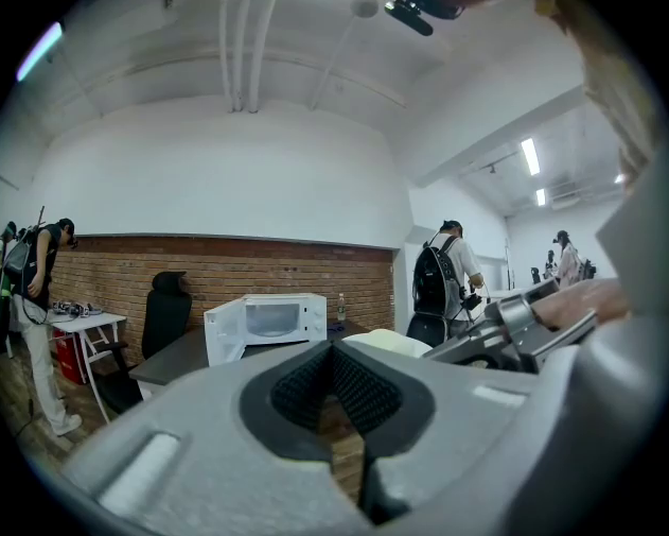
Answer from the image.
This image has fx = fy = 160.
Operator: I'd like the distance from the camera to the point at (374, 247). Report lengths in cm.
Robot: Around 157.6cm
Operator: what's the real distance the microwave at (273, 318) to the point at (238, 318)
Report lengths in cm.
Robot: Around 36.5cm
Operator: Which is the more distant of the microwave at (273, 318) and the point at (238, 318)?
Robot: The microwave at (273, 318)
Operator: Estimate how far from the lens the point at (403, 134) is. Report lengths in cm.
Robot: Around 157.9cm
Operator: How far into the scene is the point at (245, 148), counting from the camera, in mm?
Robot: Around 1118mm
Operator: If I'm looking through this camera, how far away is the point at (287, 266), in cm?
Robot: Around 131.4cm
